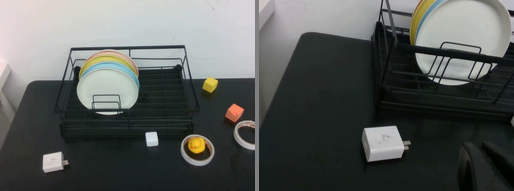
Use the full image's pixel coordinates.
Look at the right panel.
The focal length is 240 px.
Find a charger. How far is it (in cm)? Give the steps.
Pixel: (382, 143)
Endpoints: (384, 126), (388, 159)
Size in pixels = √((388 − 384)² + (159 − 126)²) = 33 px
True size ≈ 5.1 cm
Depth = focal length × true size ÷ size in pixels = 240 × 5.1 ÷ 33 = 37.1 cm
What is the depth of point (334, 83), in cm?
49.2
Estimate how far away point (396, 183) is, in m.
0.341
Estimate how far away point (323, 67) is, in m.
0.529
